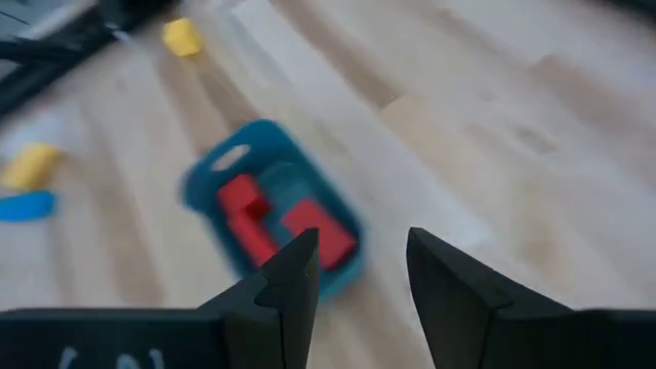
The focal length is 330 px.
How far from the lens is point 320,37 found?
38.8 cm

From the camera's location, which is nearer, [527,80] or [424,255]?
[424,255]

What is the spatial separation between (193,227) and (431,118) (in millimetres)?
253

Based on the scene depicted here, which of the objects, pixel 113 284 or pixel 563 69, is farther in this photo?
pixel 113 284

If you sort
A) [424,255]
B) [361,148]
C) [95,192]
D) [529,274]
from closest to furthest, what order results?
1. [424,255]
2. [529,274]
3. [361,148]
4. [95,192]

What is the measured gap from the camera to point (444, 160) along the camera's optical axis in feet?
0.944

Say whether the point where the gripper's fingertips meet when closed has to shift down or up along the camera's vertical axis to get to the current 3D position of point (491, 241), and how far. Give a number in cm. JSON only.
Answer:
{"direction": "down", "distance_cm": 2.3}

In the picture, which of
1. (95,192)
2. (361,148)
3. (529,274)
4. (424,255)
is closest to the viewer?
(424,255)

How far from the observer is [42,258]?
0.365 meters

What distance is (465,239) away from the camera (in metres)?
0.257

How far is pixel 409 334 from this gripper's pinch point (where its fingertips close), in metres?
0.166

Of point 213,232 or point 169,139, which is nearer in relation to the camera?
point 213,232

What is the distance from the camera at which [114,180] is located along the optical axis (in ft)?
1.261

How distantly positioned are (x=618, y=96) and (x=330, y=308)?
0.291 metres

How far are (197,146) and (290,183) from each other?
13.2 centimetres

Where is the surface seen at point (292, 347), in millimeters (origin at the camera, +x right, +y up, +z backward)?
(-8, -32, -66)

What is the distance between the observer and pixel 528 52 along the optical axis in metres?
0.307

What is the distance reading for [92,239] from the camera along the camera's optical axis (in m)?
0.358

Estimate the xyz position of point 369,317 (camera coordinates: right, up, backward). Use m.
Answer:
(0.029, -0.100, -0.253)

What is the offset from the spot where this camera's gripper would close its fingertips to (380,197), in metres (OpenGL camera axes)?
(0.032, 0.009, -0.181)

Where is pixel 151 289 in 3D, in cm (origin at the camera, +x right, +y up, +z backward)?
(-17.2, -9.8, -31.3)

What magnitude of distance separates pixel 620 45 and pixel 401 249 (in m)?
0.262

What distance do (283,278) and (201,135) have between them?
345 mm

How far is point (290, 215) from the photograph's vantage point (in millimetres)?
285

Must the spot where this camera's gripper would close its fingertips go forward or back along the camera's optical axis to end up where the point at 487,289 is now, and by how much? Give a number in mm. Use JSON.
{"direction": "back", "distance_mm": 45}

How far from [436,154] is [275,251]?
16.2 centimetres

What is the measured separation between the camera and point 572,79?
286 mm
